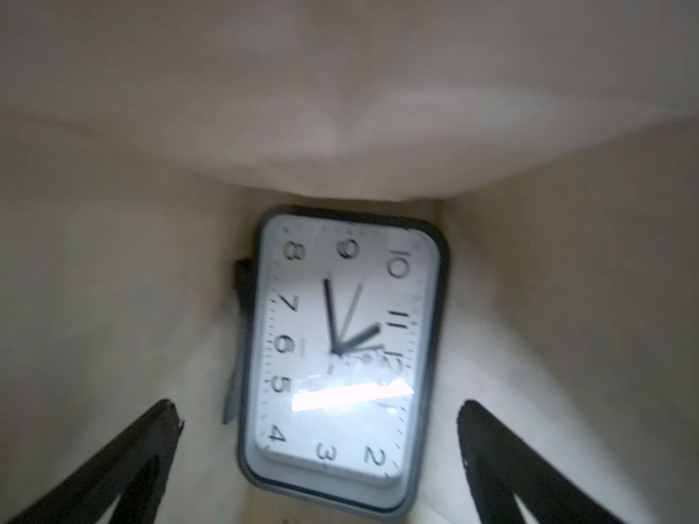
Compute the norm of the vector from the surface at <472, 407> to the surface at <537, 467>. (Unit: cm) 2.4 centimetres
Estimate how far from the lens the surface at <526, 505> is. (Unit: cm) 7.2 centimetres
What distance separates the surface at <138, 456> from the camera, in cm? 7.2 centimetres
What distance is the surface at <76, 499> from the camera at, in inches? 2.2 inches
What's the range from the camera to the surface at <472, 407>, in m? 0.095 metres
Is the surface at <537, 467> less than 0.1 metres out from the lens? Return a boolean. true
